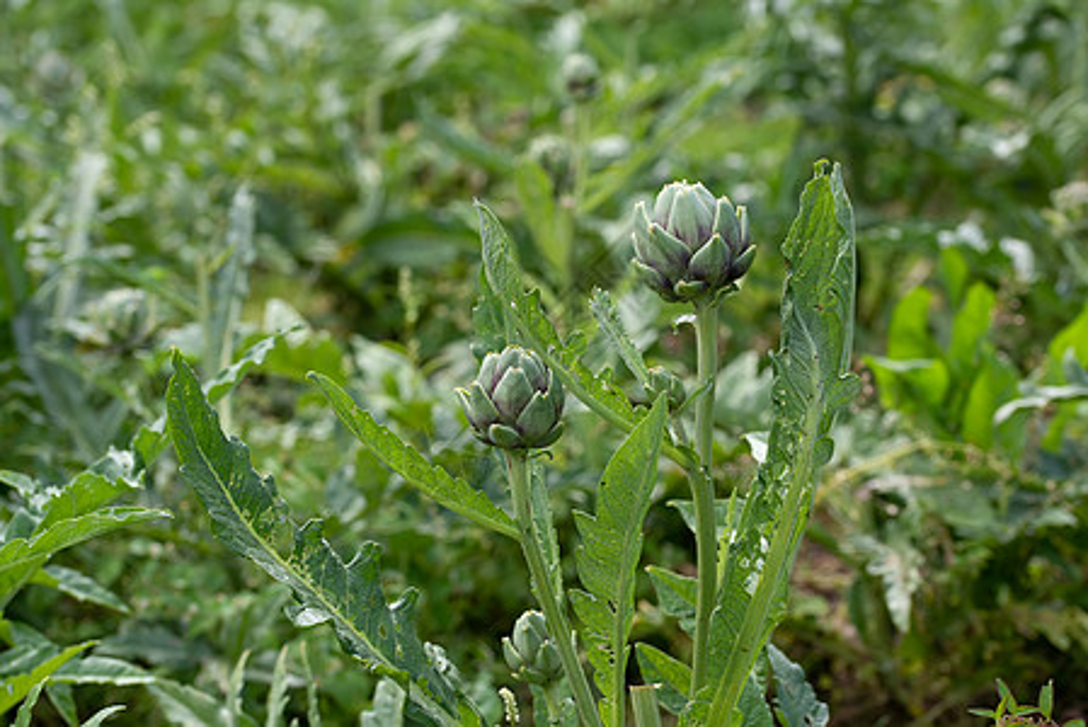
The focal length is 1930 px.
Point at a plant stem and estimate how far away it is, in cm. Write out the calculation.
Pixel: (703, 488)
Edge pixels: (694, 691), (708, 308)
Apparent span = √((708 − 694)² + (691 − 308)²) = 383 px
True span ≈ 26.0 cm
Distance = focal length × true span ÷ apparent span = 1930 × 26.0 ÷ 383 = 131.0 cm
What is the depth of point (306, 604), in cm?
129.6
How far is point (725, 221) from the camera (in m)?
1.263
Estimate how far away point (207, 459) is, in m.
1.280
